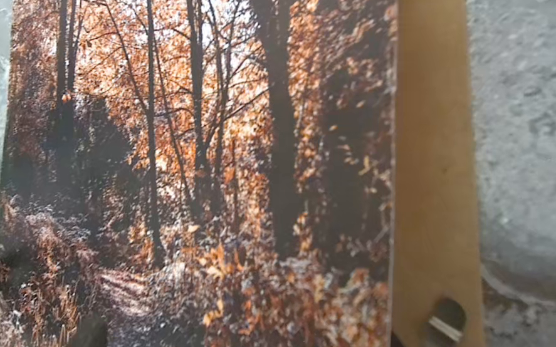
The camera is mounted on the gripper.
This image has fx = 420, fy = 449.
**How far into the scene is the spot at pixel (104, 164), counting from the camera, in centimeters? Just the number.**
21.1

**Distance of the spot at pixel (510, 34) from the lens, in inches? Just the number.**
4.5

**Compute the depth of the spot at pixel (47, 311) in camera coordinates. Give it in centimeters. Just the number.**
23.8

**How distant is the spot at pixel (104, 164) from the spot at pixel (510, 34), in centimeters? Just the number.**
18.2

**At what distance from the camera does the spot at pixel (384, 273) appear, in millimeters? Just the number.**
124

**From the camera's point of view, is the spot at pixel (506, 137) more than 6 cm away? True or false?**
True.

